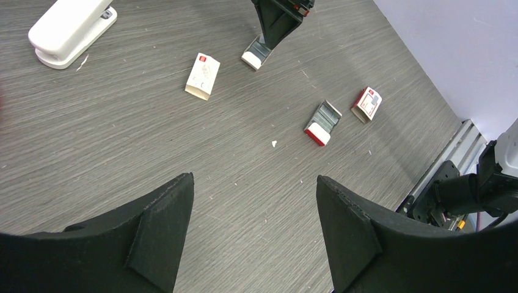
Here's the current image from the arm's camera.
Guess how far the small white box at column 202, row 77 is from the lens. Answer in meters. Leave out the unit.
0.324
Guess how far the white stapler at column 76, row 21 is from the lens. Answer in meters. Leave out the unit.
0.257
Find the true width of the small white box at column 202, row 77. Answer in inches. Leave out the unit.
1.2
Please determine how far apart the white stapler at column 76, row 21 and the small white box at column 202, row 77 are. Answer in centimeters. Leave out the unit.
13.5
